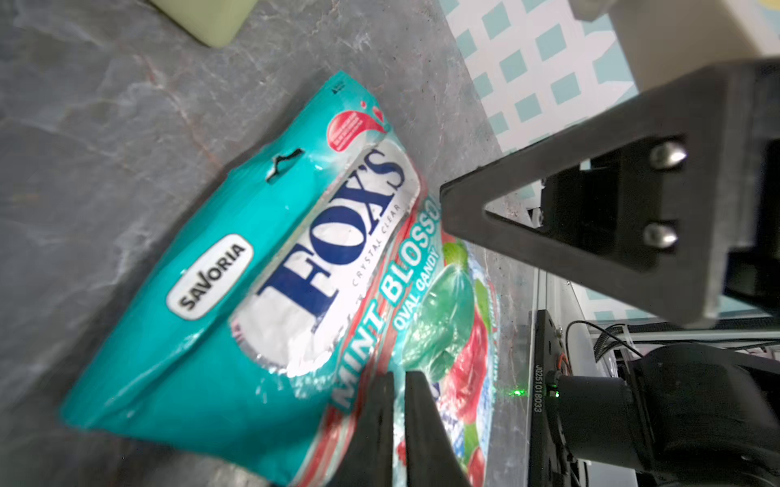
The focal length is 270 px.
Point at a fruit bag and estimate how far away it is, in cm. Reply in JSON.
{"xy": [313, 286], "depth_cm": 7.8}
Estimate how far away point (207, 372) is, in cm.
6.2
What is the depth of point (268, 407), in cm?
6.7
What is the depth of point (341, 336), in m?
0.08
